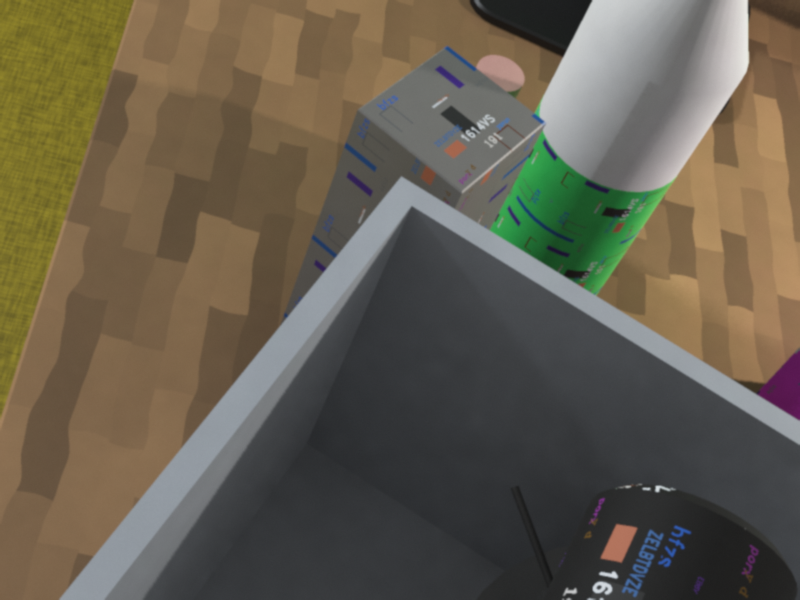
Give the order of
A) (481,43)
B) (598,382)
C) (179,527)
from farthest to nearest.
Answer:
1. (481,43)
2. (598,382)
3. (179,527)

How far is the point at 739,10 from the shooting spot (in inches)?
25.74

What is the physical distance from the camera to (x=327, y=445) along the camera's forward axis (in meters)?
0.744

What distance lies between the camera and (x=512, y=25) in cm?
101.0

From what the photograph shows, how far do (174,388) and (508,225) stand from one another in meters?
0.217

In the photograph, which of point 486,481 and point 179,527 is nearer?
point 179,527

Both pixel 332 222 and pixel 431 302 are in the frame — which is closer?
pixel 431 302

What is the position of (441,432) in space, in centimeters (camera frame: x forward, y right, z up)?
(68.4, 2.2, -6.9)

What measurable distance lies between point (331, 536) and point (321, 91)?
1.121 ft

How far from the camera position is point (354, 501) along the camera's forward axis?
29.14 inches

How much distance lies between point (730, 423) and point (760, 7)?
0.648m

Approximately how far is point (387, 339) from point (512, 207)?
0.517 ft

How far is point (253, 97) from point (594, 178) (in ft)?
0.938

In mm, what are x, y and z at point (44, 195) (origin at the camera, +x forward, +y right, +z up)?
(1614, -435, 128)

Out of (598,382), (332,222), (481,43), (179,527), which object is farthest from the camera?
(481,43)

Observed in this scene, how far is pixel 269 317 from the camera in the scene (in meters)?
0.801

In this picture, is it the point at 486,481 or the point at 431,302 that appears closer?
the point at 431,302

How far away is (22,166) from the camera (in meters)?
1.631

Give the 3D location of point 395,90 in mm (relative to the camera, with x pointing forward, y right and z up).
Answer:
(641, -2, 102)

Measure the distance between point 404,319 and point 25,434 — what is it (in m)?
0.226

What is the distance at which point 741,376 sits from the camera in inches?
34.56

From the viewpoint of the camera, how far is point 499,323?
1.994 ft

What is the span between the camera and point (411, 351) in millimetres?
652
